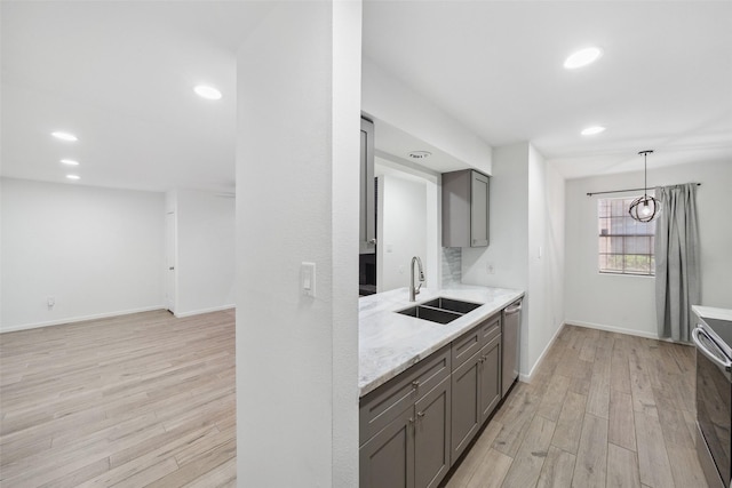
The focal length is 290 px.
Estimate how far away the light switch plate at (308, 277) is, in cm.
103.6
